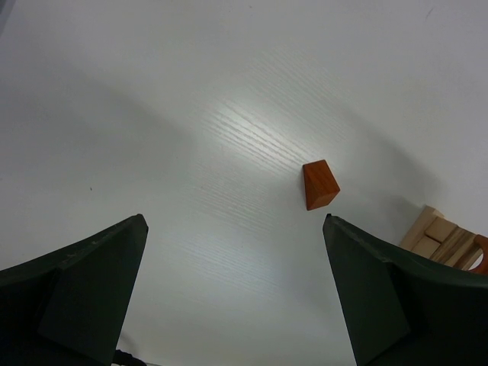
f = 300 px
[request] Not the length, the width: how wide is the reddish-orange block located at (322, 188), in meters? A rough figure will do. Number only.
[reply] 0.04
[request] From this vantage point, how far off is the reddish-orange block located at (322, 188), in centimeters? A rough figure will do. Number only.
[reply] 33
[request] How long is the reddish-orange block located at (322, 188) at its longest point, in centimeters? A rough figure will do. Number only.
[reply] 5
